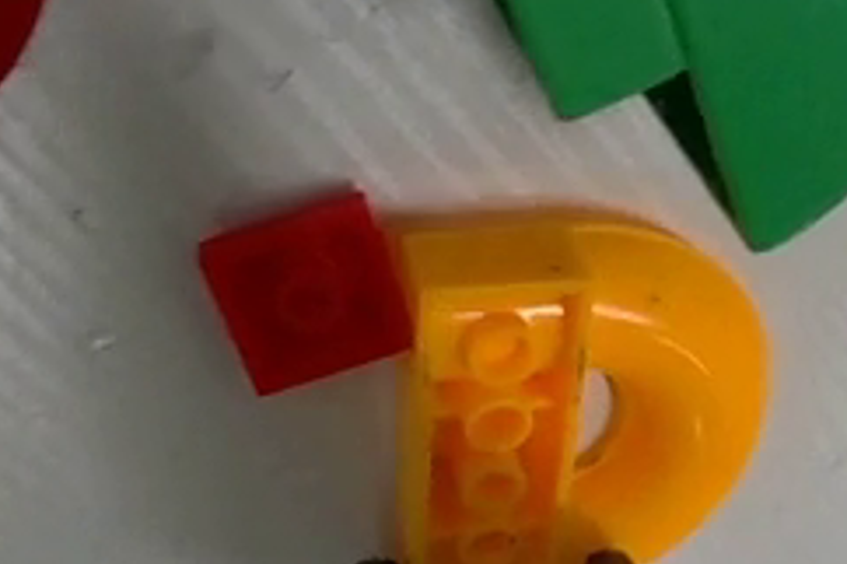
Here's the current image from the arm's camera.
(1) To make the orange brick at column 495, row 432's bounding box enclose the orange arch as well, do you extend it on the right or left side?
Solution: Right.
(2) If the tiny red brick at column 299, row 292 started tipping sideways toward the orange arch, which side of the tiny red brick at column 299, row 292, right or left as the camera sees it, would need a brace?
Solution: Right.
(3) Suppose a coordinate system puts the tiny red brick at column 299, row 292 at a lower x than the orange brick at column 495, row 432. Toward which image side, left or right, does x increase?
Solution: Right.
